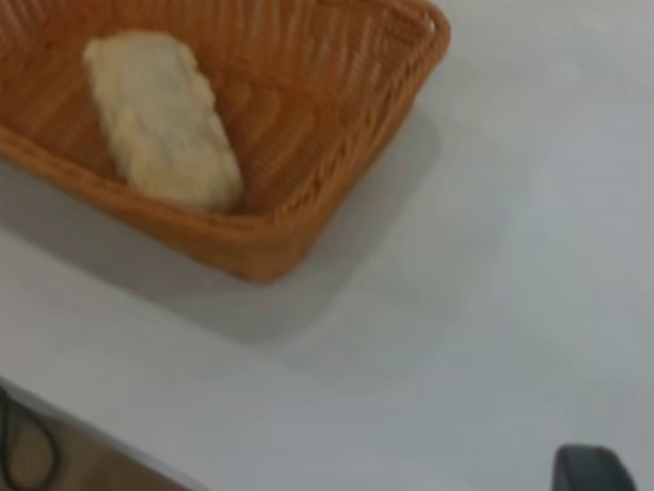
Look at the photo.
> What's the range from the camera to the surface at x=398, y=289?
about 507mm
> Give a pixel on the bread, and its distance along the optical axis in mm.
x=161, y=118, 506mm
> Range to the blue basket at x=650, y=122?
no blue basket visible
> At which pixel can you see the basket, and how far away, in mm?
x=324, y=94, 570mm
